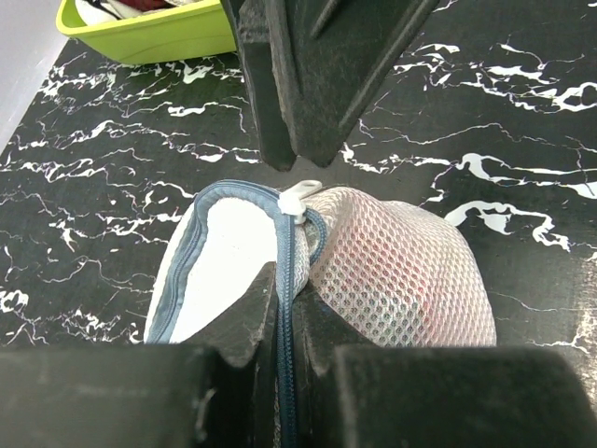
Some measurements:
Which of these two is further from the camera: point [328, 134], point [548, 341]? point [548, 341]
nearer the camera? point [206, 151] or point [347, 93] point [347, 93]
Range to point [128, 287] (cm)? 36.9 cm
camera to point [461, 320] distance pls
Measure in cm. 18.2 cm
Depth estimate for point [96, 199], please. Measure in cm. 43.5 cm
